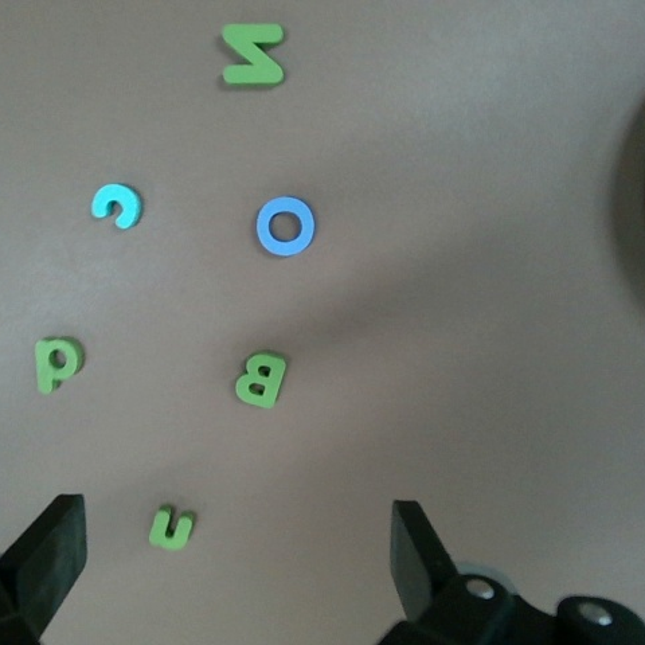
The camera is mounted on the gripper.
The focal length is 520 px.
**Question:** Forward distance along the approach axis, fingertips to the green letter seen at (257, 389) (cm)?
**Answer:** About 15.5 cm

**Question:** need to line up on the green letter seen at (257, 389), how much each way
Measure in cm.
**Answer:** 0.1 cm right, then 1.2 cm up

